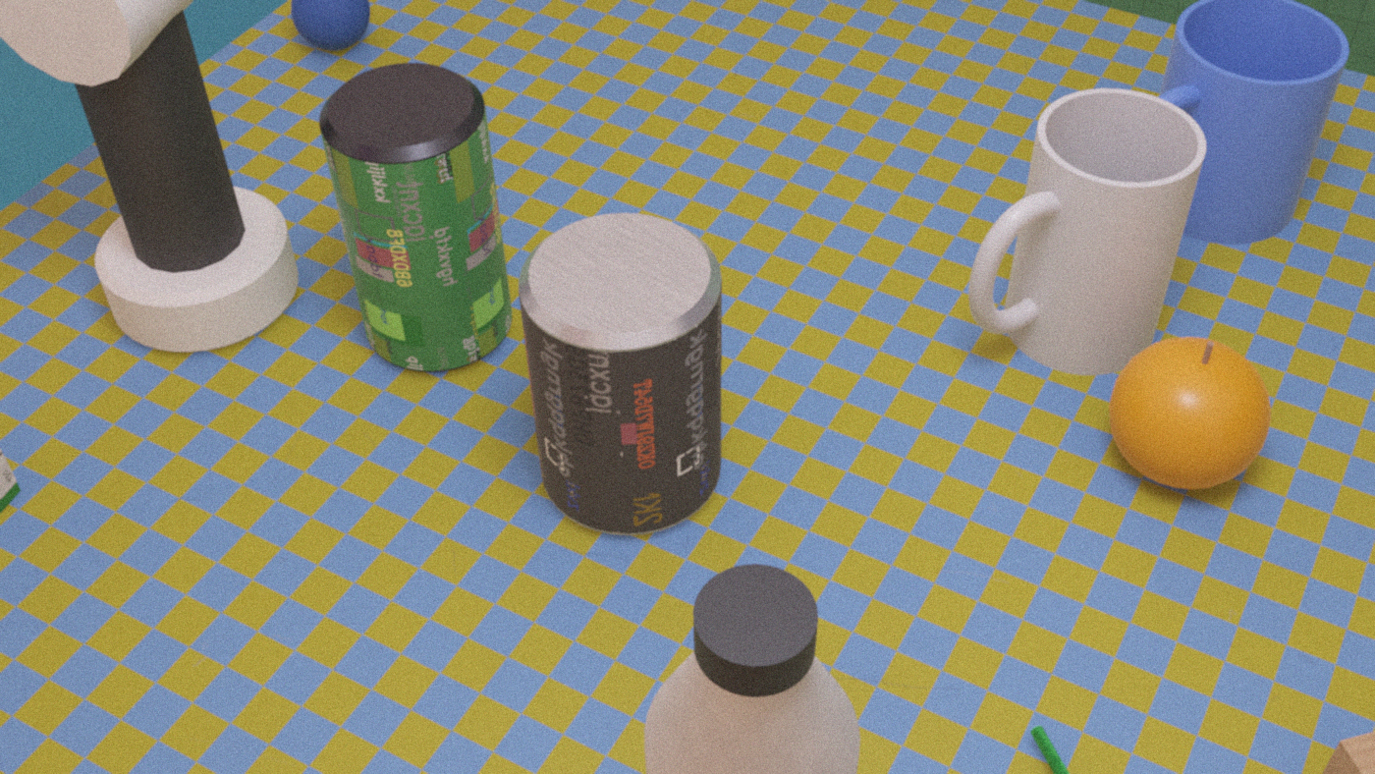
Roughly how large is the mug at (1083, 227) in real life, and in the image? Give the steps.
Physical size ≈ 12.1 cm
Edges: (1045, 365), (1122, 89)
Size in pixels = sqrt((1122 - 1045)^2 + (365 - 89)^2) = 287 px
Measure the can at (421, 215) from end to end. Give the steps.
Physical size ≈ 13.2 cm
Edges: (392, 64), (452, 368)
Size in pixels = sqrt((452 - 392)^2 + (368 - 64)^2) = 310 px
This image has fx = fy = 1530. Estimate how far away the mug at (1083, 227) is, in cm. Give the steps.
Distance = focal length * physical size / size in pixels = 1530 * 12.1 / 287 = 64.5 cm
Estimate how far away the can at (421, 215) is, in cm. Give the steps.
Distance = focal length * physical size / size in pixels = 1530 * 13.2 / 310 = 65.1 cm
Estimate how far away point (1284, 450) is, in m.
0.64
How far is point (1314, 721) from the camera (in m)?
0.55
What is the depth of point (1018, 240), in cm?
65.8
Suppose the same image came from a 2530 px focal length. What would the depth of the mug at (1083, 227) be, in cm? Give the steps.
Distance = focal length * physical size / size in pixels = 2530 * 12.1 / 287 = 106.7 cm
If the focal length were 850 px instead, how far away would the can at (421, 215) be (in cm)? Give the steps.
Distance = focal length * physical size / size in pixels = 850 * 13.2 / 310 = 36.2 cm
